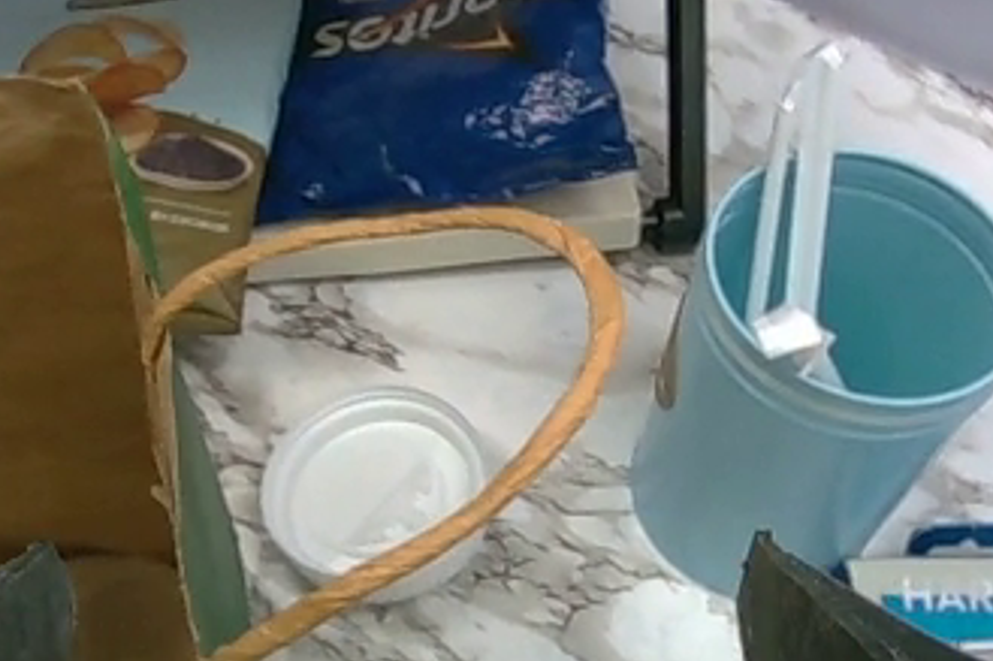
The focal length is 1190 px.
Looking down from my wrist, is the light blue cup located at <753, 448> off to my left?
No.
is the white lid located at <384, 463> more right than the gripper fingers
No.
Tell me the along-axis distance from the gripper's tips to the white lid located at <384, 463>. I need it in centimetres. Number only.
22.7
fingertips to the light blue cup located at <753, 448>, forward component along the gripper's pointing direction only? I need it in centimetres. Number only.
17.1
